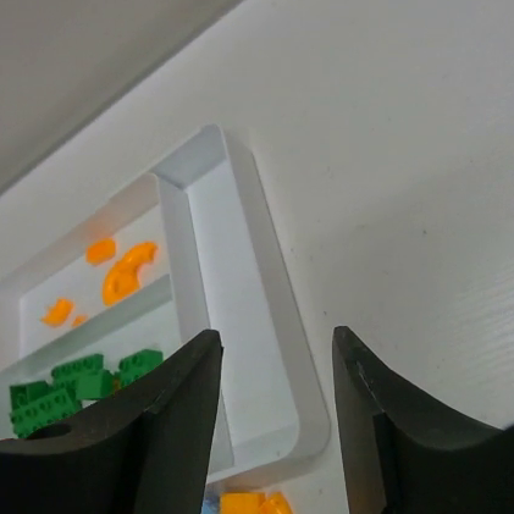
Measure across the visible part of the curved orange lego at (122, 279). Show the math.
True size ≈ 7.3 cm
Edges: (102, 300), (155, 247)
Size in the image = √((155 - 102)² + (300 - 247)²) = 75 px
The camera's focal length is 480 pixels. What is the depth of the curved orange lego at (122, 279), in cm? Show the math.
Distance = focal length × true size / size in the image = 480 × 7.3 / 75 = 46.7 cm
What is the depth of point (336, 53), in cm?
40.0
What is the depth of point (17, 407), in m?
0.46
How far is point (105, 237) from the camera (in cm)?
48.4
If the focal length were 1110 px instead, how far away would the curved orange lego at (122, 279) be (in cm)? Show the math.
Distance = focal length × true size / size in the image = 1110 × 7.3 / 75 = 108.0 cm
